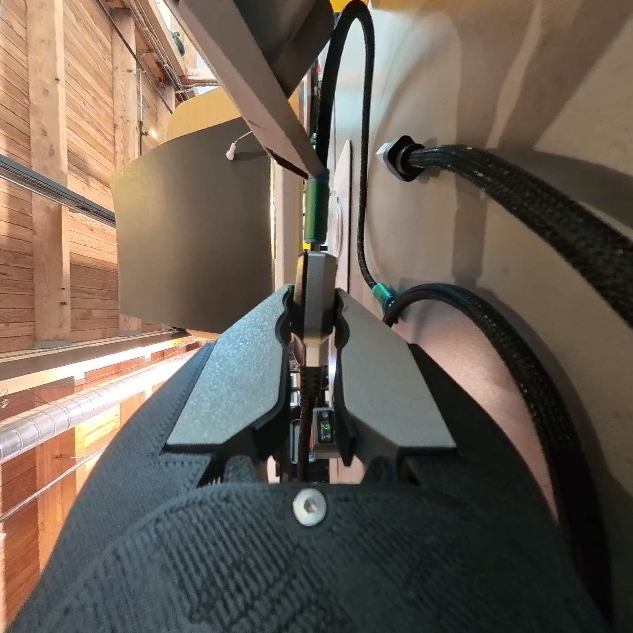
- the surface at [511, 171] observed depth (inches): 3
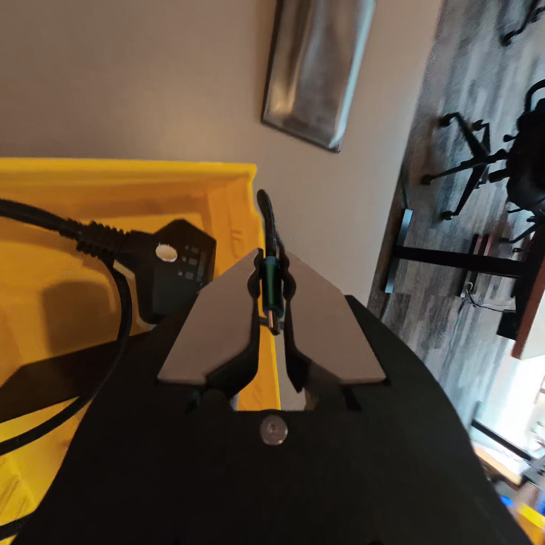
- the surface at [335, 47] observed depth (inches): 10
